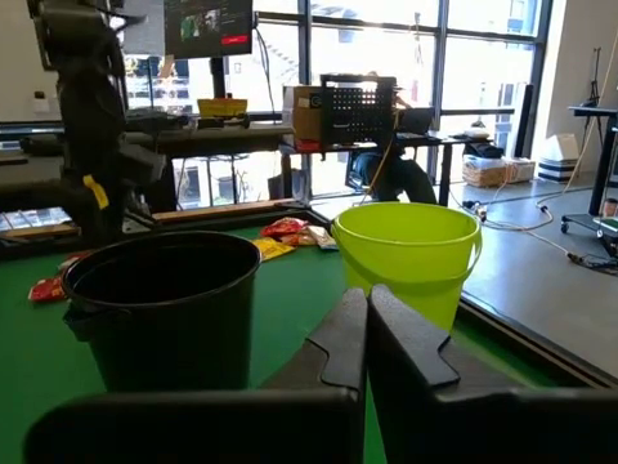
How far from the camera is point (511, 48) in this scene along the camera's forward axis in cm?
424.0

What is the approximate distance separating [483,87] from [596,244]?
80.58 inches

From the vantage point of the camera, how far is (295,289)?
1.748 ft

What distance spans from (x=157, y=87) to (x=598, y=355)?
2.903 m

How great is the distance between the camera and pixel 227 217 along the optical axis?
86.4cm

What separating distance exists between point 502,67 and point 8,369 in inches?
192.22

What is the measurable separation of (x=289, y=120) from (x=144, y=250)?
89.75 inches

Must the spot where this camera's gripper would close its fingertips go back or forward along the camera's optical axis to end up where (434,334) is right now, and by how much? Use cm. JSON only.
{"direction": "back", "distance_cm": 3.5}

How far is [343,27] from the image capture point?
347.4 centimetres

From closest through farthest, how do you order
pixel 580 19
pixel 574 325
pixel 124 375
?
pixel 124 375
pixel 574 325
pixel 580 19

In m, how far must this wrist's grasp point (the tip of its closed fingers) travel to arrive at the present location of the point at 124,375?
0.256

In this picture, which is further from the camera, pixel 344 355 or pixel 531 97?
pixel 531 97

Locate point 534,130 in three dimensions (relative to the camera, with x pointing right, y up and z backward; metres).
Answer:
(2.514, 1.124, -4.510)

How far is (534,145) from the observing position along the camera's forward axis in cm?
453.8

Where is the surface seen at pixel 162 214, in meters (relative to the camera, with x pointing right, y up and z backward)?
(-0.301, 0.036, -0.876)

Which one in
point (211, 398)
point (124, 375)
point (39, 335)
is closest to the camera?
point (211, 398)

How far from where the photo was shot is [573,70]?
4.230 m

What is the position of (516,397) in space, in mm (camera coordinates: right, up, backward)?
(19, -15, -37)

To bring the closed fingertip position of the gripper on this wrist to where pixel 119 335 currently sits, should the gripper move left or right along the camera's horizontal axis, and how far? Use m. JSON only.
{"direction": "left", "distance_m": 0.142}

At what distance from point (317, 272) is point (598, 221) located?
132.62 inches

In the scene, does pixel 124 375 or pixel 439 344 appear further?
pixel 124 375

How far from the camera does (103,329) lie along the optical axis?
0.283 meters

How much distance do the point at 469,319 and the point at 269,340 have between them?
0.214 meters

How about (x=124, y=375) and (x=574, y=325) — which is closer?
(x=124, y=375)

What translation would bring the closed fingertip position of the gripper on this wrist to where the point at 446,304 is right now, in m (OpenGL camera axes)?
(0.116, -0.051, -0.287)

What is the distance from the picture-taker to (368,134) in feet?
8.485

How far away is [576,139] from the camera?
4443 mm
